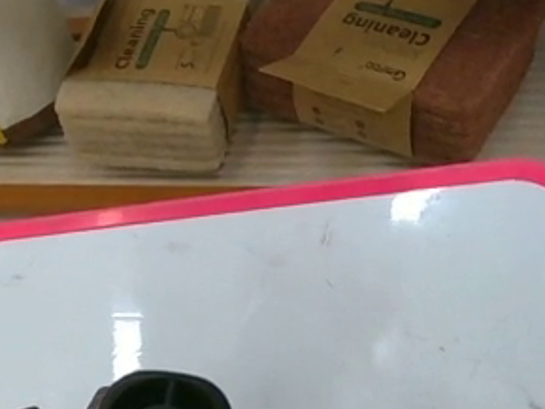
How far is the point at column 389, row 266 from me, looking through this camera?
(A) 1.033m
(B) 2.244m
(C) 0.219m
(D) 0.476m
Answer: C
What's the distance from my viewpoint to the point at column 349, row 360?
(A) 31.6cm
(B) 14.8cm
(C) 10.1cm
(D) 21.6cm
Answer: D
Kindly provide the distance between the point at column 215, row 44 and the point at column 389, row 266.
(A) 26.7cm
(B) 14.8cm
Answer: A
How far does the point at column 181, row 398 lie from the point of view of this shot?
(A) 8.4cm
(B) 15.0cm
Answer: A
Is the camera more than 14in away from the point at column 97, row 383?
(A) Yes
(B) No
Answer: B
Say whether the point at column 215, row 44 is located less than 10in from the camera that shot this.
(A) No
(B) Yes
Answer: A
